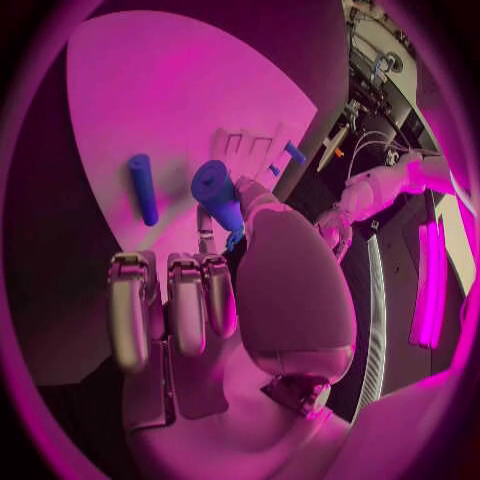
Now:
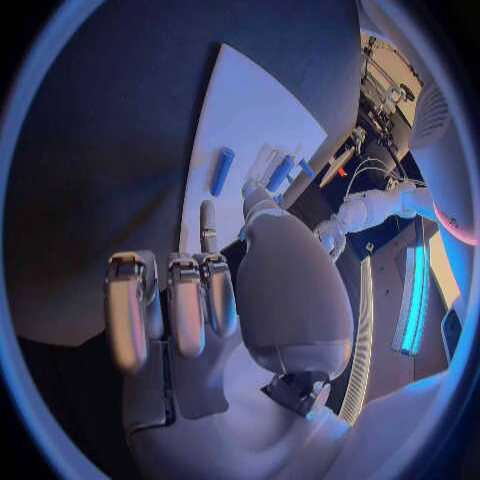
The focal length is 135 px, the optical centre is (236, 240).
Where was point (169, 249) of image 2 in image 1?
hidden
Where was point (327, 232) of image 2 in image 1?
[329, 224]
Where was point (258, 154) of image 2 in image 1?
[211, 151]
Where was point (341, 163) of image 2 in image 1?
[337, 143]
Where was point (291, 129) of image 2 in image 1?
[259, 103]
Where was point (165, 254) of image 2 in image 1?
hidden
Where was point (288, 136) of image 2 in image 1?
[257, 114]
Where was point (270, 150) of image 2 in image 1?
[226, 140]
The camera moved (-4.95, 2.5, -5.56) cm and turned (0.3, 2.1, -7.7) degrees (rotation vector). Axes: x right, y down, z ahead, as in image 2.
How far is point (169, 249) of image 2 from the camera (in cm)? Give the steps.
Match in image 1: hidden, so can't triangulate
Estimated depth ~ 20.8 cm
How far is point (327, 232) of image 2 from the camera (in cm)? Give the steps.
Match in image 1: (329, 224)
Lens distortion: too large to triangulate
Estimated depth ~ 40.0 cm
